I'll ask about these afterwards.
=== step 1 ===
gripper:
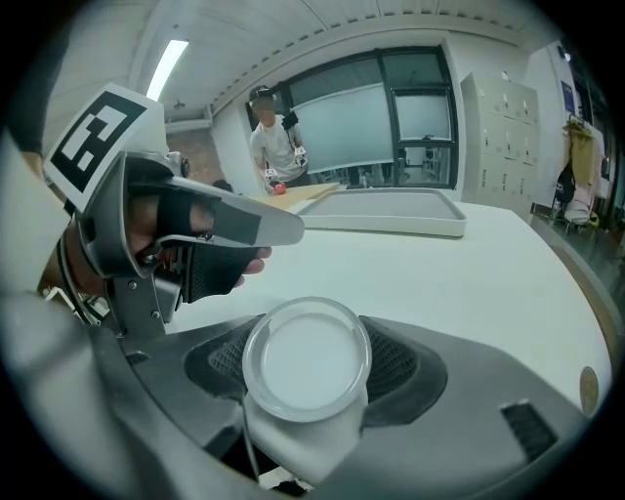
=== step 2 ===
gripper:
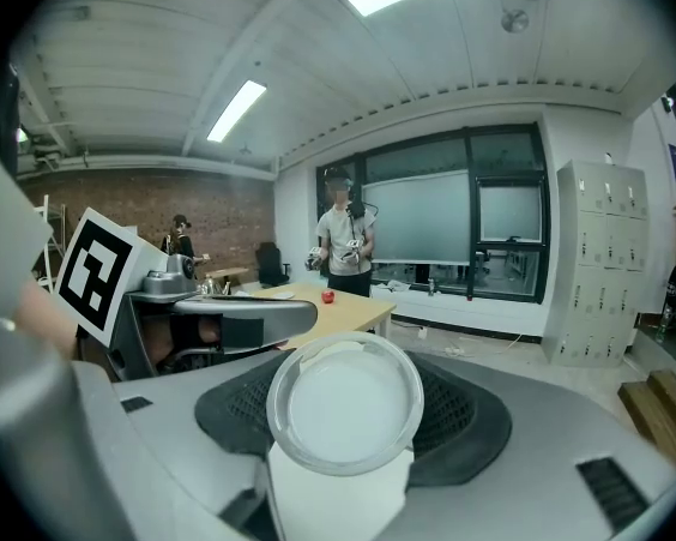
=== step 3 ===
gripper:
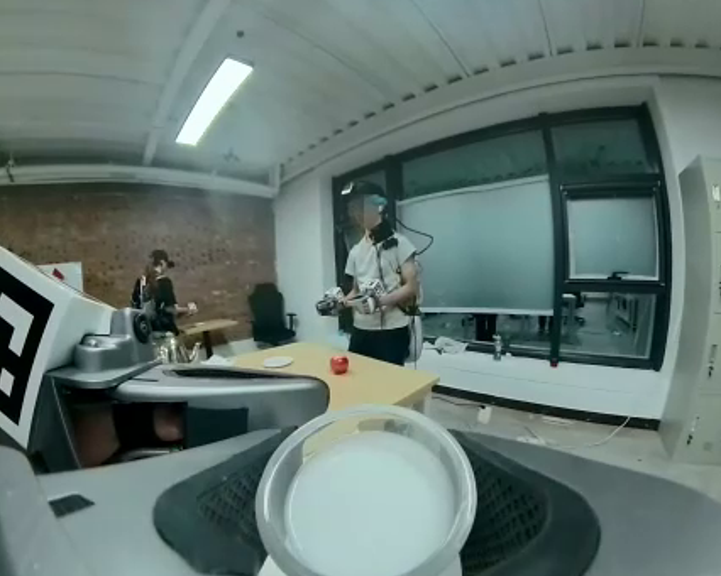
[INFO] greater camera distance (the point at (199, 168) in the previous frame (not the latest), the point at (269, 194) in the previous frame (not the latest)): point at (269, 194) in the previous frame (not the latest)
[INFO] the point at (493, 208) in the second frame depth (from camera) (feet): 5.4
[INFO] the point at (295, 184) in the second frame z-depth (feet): 10.5
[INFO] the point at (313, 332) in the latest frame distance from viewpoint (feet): 11.1
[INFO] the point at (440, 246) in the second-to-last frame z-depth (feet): 7.0
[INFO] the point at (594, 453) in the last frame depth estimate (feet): 3.4
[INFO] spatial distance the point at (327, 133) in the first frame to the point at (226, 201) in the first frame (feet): 8.8
